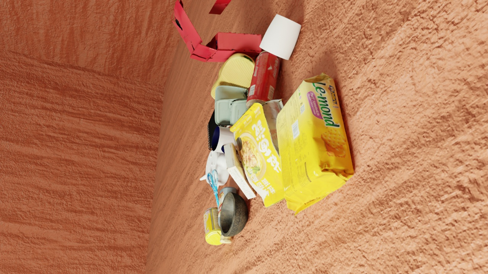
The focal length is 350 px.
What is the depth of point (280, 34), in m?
0.843
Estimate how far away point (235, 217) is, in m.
0.942
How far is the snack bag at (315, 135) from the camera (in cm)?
66.9
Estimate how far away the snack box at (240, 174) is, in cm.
91.3
